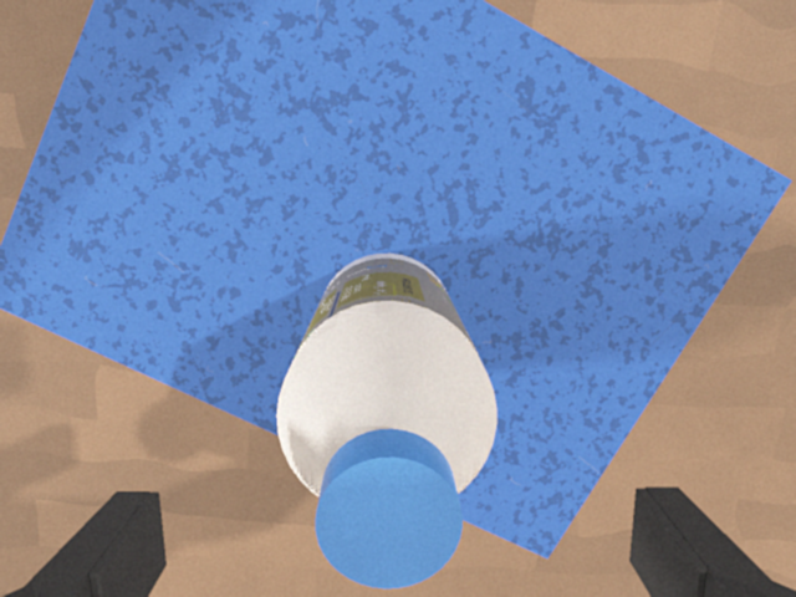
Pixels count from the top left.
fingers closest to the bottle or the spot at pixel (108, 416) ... The bottle.
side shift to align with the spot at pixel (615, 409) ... Right 108mm.
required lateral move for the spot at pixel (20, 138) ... Left.
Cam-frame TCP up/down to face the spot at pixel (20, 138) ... Up.
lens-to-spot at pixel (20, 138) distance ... 259mm.
